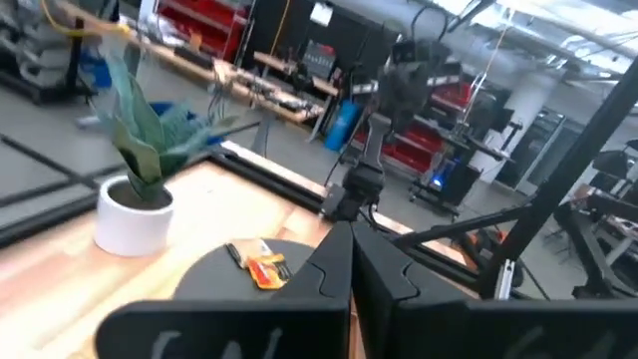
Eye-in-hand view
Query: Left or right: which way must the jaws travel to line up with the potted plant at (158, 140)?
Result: left
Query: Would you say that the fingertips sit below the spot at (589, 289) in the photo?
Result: no
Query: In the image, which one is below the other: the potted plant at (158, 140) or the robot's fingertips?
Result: the robot's fingertips
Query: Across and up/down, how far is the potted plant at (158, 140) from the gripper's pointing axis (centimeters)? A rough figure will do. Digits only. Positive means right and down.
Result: (-21, 3)
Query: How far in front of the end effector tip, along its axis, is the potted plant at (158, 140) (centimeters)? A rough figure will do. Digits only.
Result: 28
